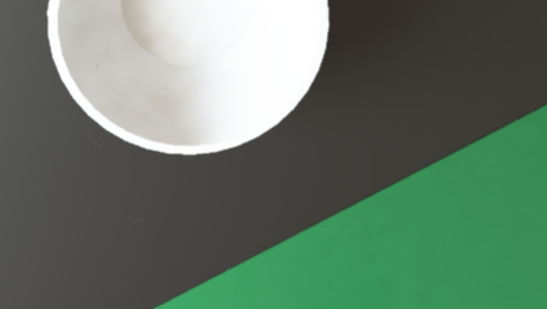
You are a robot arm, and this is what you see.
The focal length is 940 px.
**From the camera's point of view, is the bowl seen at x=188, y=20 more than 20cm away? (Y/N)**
Y

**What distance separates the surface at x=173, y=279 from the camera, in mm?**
Depth: 414mm.

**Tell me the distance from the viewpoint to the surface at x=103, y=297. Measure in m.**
Depth: 0.416m.

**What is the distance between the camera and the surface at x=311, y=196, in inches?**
I'd estimate 15.7in.

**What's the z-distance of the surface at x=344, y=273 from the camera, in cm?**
I'd estimate 157.4cm.

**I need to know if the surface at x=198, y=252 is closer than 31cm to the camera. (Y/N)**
N

